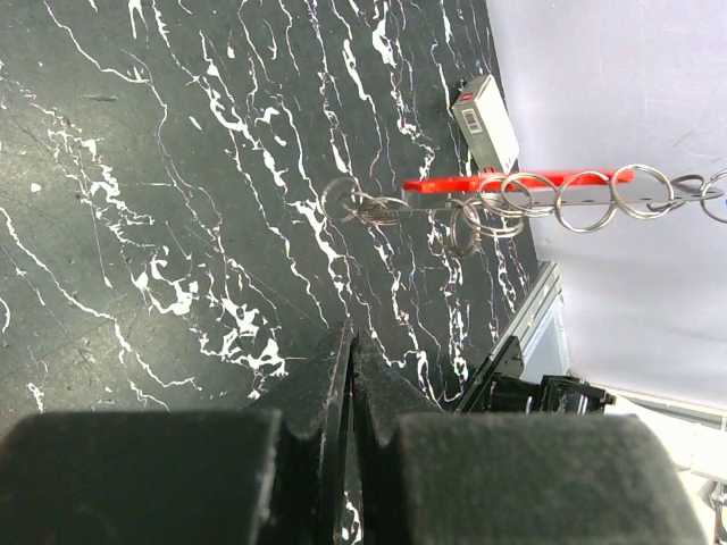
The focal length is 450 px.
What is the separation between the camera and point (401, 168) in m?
0.454

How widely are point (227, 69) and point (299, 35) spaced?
0.254 feet

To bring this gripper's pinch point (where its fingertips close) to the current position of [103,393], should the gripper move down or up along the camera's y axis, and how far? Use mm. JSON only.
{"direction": "down", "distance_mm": 50}

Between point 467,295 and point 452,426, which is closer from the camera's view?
point 452,426

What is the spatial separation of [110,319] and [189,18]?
196mm

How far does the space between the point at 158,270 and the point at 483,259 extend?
432 millimetres

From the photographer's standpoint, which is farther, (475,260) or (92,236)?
(475,260)

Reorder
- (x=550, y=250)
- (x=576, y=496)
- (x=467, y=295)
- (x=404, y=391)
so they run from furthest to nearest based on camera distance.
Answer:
(x=550, y=250), (x=467, y=295), (x=404, y=391), (x=576, y=496)

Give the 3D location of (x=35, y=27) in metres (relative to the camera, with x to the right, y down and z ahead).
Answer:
(-0.164, -0.127, 0.226)

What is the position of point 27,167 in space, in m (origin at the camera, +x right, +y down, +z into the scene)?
(-0.169, -0.056, 0.226)

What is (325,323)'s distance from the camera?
0.387 m

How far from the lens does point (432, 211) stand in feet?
1.565

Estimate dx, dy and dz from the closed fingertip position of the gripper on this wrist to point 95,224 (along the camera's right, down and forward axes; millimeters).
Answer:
(-146, -48, 102)

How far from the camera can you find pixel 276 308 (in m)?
0.348

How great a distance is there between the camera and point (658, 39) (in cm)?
51.8

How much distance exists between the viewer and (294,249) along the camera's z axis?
358mm

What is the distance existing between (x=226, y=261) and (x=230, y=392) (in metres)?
0.094

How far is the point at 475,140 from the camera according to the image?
0.535 meters

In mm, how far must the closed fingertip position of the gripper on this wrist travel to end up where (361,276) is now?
269

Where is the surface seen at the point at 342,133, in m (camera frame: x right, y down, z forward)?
(-0.011, -0.125, 0.390)

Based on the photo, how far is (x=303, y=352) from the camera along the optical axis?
0.370 m

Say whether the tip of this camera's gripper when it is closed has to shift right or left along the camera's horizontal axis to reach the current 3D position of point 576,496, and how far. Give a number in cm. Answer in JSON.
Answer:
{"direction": "right", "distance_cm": 1.7}

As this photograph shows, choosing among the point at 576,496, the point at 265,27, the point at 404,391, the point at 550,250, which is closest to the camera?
the point at 576,496

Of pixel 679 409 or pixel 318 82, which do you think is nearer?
pixel 318 82

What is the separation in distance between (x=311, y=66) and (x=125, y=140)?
0.552 feet

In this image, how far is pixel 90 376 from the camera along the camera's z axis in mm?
252

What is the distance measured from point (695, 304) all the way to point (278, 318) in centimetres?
66.0
